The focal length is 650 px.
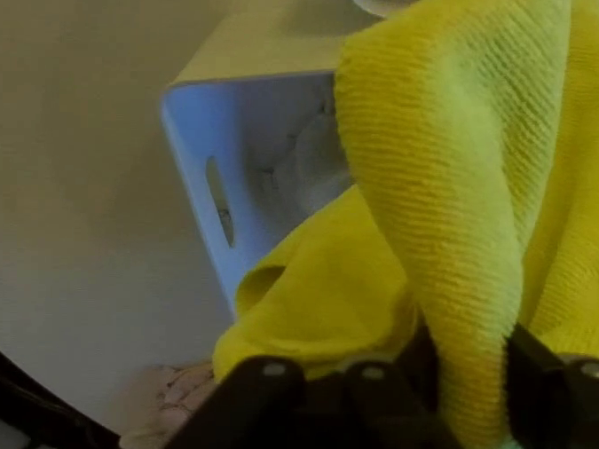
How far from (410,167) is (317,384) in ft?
0.154

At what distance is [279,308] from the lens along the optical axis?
16.6cm

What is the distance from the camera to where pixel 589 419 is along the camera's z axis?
100 millimetres

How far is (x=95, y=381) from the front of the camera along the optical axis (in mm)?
1011

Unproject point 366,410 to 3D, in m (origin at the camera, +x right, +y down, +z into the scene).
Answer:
(0.012, 0.032, 0.110)

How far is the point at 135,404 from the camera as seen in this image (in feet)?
3.396

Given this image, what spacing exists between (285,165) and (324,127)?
0.209ft

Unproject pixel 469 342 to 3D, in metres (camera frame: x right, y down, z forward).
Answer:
(0.037, 0.025, 0.136)

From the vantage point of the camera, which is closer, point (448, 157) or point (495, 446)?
point (495, 446)

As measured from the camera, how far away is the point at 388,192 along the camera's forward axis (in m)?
0.134

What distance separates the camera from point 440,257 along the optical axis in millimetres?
133

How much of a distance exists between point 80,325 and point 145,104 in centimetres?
39.0

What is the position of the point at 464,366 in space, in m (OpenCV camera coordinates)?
(0.033, 0.028, 0.127)

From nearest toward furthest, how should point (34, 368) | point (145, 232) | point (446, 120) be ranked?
point (446, 120) → point (145, 232) → point (34, 368)

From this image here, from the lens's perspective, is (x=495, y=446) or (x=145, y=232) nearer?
(x=495, y=446)

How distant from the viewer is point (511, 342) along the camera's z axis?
0.138 meters

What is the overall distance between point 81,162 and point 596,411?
70.9cm

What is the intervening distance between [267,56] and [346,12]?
0.097m

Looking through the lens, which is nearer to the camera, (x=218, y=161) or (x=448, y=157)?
(x=448, y=157)

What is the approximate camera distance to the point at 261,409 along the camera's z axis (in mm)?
109

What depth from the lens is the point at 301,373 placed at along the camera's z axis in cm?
12.1

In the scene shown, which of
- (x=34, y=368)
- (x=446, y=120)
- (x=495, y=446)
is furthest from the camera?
(x=34, y=368)

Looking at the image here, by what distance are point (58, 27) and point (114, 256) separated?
0.956 feet
